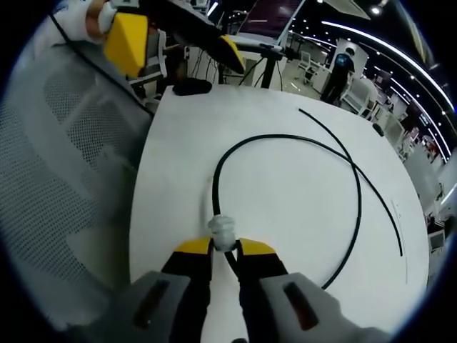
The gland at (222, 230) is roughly 2.1 centimeters across.
